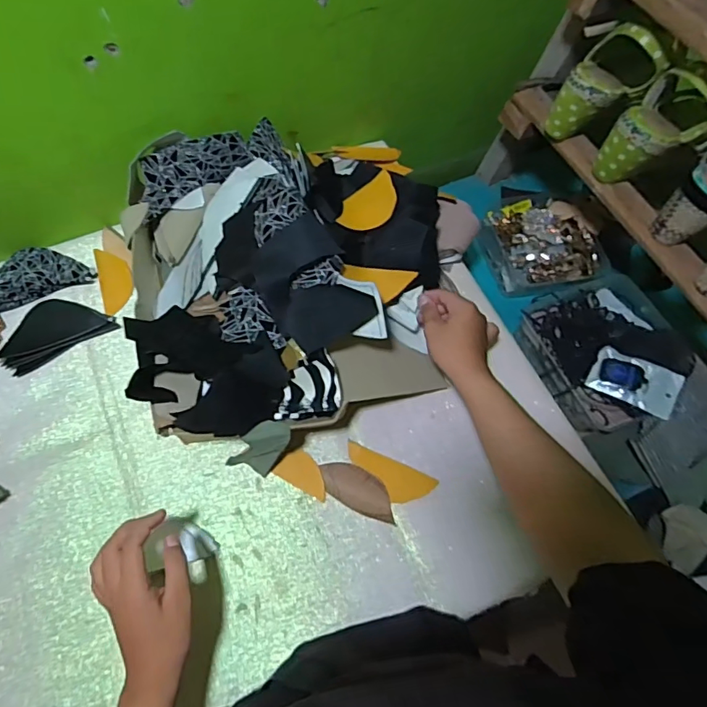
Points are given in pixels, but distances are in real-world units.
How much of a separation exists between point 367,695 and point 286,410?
255 mm

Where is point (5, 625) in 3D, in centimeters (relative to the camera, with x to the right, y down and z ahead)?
(-35.8, 27.4, 49.3)

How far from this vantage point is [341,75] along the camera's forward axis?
1.961 feet

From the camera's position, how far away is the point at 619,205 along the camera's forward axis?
647 mm

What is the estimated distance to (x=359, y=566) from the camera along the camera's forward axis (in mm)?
577

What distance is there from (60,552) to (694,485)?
0.811m

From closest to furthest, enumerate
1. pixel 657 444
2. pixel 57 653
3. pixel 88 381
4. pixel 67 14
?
pixel 67 14 < pixel 57 653 < pixel 88 381 < pixel 657 444

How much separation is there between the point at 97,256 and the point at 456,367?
0.488m

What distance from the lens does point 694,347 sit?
0.787m

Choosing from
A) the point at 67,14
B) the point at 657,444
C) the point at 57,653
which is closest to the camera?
the point at 67,14

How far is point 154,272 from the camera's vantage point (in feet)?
1.920

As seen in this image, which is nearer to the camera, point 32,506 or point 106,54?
point 106,54

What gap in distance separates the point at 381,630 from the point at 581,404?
1.430 ft

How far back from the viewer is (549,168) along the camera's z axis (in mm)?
927

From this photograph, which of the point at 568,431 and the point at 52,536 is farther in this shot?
the point at 568,431

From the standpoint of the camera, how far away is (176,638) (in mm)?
414

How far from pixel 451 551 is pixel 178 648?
0.306 m

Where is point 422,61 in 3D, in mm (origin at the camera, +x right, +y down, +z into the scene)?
(92, -404, 645)

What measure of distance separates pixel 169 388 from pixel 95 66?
33.6 cm

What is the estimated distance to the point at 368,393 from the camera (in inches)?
24.69

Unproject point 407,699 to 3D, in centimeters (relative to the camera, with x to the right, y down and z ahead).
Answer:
(2.3, 17.8, 29.7)

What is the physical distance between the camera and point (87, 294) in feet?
2.040
